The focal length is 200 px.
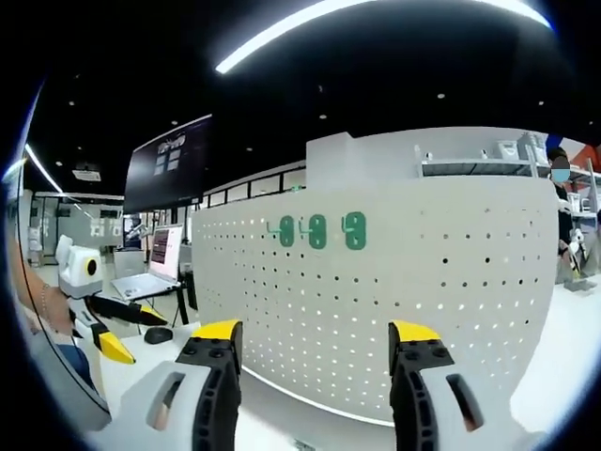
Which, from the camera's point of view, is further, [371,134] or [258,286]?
[371,134]

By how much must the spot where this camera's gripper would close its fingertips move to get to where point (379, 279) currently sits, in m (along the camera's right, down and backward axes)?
(0.067, 0.001, -0.086)

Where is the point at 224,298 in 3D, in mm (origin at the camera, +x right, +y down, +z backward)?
(-185, 145, -378)

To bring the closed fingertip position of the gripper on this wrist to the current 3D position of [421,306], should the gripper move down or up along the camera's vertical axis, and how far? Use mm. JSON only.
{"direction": "down", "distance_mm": 30}

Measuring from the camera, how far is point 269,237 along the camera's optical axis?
304 millimetres

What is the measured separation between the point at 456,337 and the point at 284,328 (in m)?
0.251

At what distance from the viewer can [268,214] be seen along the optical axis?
0.305 meters

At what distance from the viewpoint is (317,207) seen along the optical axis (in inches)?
10.13

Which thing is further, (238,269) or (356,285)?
(238,269)

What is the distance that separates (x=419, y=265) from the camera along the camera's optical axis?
19.0cm

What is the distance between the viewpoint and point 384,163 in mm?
2562

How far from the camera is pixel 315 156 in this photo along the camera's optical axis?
9.755ft

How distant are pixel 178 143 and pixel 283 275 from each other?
728 mm

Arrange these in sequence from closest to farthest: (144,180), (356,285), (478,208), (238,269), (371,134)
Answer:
(478,208) < (356,285) < (238,269) < (144,180) < (371,134)

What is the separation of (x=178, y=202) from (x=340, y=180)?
2.428 m

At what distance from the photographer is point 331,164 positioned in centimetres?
284.5

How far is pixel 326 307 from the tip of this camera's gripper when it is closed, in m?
0.131

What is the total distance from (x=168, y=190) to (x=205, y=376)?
798 millimetres

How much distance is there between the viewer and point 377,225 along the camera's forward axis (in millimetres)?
216

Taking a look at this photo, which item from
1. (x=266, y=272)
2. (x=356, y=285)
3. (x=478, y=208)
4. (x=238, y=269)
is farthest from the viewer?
(x=238, y=269)

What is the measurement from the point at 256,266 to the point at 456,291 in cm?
29.3

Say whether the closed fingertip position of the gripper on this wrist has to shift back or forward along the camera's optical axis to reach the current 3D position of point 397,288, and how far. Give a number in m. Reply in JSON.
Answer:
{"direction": "forward", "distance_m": 0.074}

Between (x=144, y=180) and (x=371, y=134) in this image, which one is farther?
(x=371, y=134)

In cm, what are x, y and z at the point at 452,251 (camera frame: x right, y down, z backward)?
(14.8, 2.2, -17.1)

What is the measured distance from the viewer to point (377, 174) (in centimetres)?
261.9

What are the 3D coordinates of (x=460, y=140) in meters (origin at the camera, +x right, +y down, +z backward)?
(2.031, -1.230, -1.937)

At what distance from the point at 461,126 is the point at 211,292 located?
3.285m
